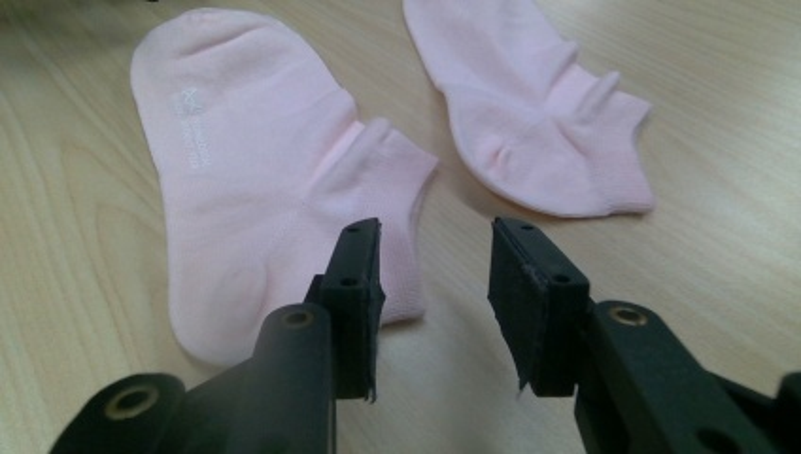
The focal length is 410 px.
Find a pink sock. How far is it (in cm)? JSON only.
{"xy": [278, 171], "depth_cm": 15.3}
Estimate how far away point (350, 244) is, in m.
0.086
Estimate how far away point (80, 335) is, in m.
0.119
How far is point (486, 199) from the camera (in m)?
0.151
